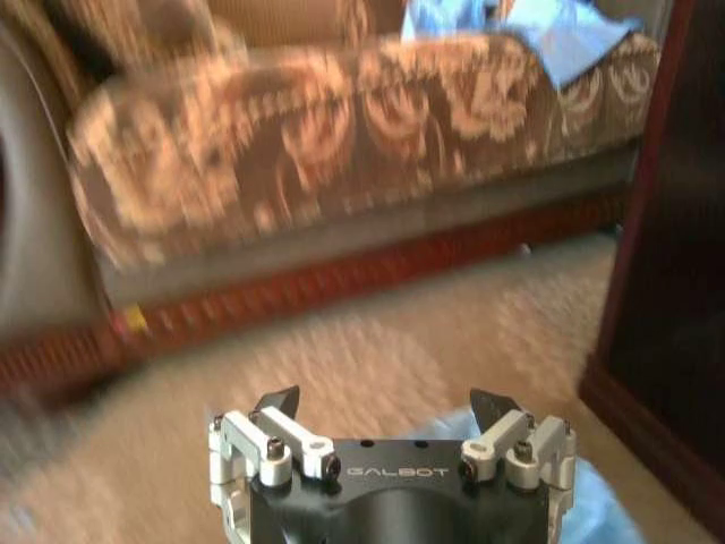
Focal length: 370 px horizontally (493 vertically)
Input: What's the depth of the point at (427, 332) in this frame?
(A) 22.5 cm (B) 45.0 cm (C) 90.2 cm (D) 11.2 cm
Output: C
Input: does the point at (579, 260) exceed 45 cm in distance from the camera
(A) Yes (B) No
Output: A
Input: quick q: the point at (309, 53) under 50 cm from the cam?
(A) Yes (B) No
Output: B
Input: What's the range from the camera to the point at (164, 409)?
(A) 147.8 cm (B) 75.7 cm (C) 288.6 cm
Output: B
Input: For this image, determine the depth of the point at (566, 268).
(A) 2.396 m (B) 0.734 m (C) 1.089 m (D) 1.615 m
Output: C
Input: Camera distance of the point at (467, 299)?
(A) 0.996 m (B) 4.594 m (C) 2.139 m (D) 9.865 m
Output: A
